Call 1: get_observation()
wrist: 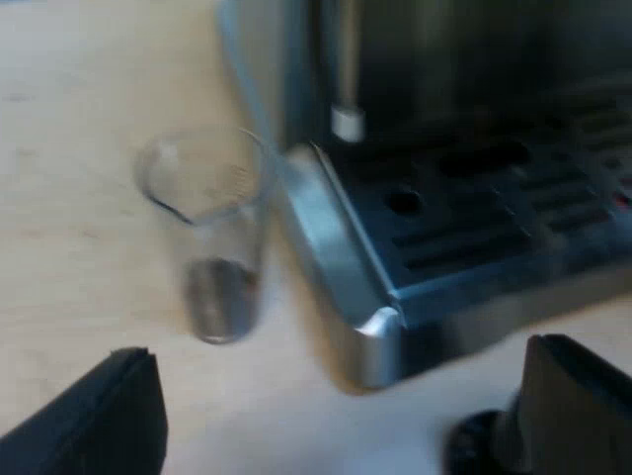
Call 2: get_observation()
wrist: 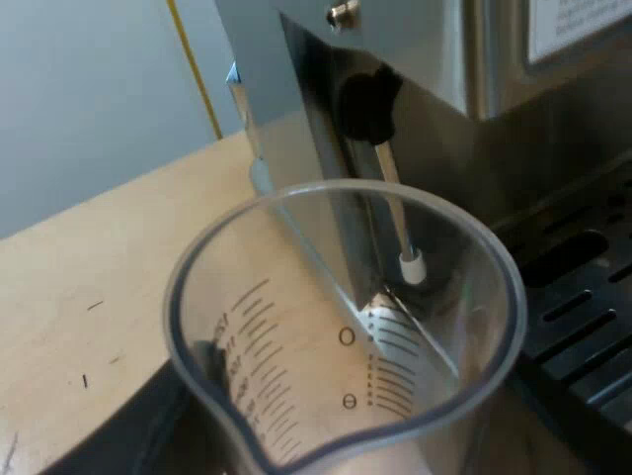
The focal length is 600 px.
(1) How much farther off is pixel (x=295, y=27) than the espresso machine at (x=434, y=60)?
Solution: ~3.4 in
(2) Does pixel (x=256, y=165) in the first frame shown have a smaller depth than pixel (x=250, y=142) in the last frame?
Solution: yes
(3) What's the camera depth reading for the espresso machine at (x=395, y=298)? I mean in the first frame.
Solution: ~10.5 in
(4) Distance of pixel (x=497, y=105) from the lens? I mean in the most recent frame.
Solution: ~5.5 in
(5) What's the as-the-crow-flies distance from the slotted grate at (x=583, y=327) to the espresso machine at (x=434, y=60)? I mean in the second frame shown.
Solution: ~7.6 in
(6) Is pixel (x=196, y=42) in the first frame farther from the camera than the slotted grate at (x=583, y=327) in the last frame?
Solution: yes
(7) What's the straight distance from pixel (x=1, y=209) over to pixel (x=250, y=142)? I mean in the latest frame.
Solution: ~25.9 in
